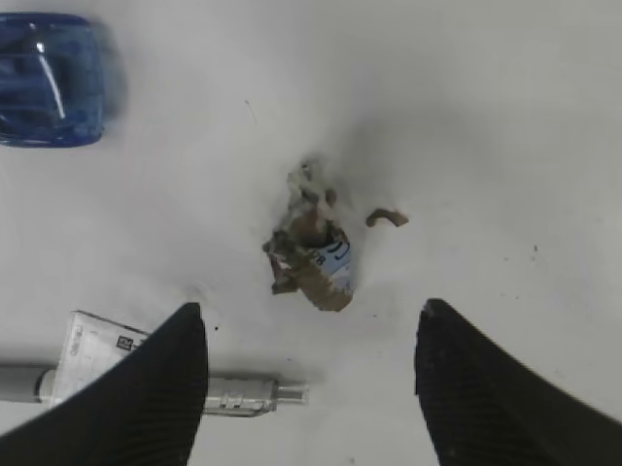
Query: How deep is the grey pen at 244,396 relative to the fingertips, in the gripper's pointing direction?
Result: Roughly 28 millimeters ahead of the tips.
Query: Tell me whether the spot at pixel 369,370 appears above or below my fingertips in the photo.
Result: In the photo, the spot at pixel 369,370 is below the fingertips.
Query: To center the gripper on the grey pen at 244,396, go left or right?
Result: It's left for the grey pen at 244,396.
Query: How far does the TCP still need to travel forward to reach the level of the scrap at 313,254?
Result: Around 18 millimeters forward.
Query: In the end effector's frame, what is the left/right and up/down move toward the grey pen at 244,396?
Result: Move 22 millimeters left and 55 millimeters down.
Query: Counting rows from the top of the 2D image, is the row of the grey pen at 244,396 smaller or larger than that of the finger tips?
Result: The row number is larger for the grey pen at 244,396.
